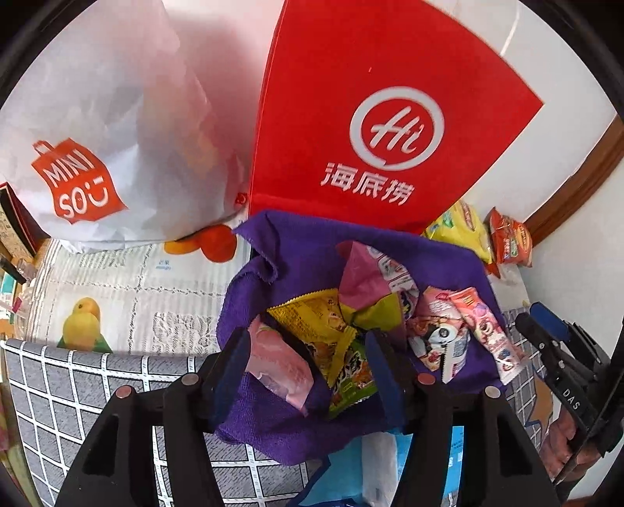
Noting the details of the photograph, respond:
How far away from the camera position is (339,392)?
0.169m

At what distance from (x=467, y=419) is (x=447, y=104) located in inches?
8.09

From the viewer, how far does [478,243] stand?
0.333m

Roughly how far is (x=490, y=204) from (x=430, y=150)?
36.3 cm

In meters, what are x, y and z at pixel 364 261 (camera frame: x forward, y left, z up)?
(0.175, -0.042, 0.007)

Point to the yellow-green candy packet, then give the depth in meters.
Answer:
[339,351], 0.170 meters

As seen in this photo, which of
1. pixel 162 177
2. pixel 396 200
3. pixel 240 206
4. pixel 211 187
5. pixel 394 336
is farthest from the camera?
pixel 240 206

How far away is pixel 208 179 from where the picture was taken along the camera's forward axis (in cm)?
19.8

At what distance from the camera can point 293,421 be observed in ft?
0.487

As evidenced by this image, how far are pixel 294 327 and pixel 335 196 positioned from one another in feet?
0.441

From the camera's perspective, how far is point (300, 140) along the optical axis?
174 millimetres

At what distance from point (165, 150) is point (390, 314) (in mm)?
202

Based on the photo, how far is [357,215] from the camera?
0.839ft

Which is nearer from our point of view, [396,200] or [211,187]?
[211,187]

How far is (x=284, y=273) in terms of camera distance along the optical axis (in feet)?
0.796

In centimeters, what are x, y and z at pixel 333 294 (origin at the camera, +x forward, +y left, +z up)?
(20.8, -2.2, -2.1)

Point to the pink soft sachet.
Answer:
[280,362]

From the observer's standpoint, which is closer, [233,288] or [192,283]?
[233,288]

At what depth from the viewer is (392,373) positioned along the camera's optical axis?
0.262ft
